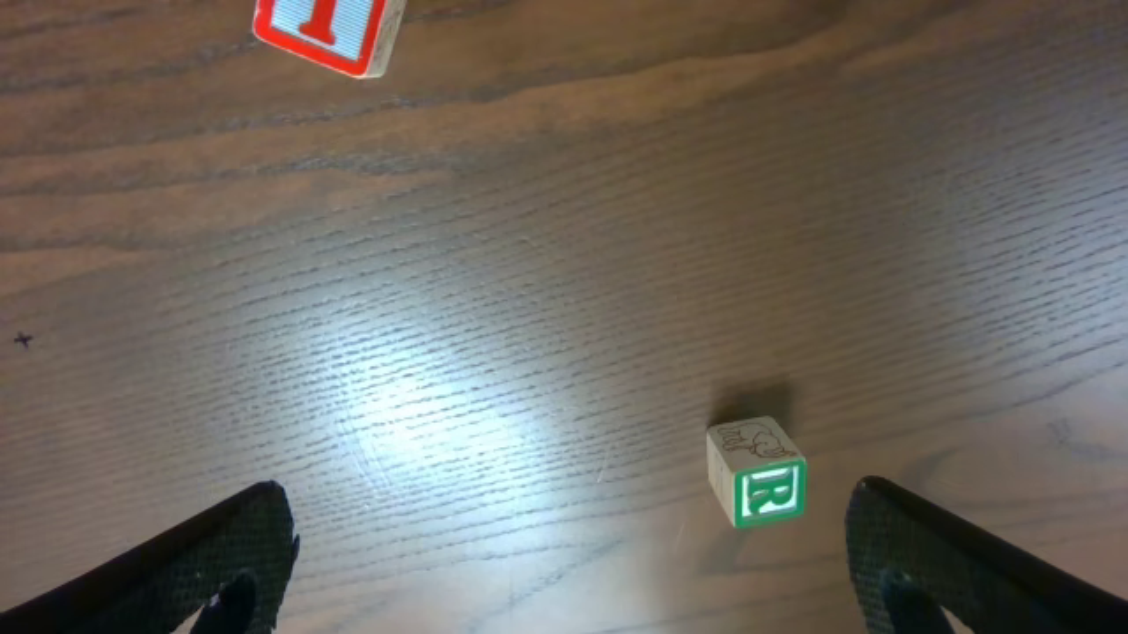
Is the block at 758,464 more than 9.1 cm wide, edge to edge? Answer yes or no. No.
